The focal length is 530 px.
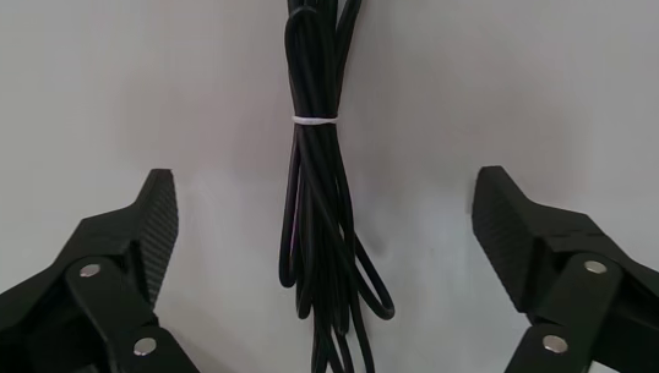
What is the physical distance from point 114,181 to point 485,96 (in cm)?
12.9

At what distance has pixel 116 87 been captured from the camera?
0.179m

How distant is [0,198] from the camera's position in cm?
19.5

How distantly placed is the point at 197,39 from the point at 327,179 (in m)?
0.065

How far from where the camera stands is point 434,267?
179mm

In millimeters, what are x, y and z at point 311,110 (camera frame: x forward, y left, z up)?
(154, 5, 22)

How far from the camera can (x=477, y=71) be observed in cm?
16.3

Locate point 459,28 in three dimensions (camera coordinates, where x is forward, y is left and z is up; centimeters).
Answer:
(16.1, -3.9, 4.8)

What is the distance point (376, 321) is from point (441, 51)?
9.1cm

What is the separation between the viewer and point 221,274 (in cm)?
18.9

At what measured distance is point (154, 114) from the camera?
0.179 metres

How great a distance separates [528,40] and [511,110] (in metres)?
0.021

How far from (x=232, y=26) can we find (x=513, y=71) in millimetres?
89

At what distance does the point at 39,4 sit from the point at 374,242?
14.3 cm

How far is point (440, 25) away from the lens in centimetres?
16.1

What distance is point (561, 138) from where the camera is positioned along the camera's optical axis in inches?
6.47

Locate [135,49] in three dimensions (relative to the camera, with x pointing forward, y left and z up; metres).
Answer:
(0.175, 0.066, 0.047)

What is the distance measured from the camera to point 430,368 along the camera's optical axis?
0.187m
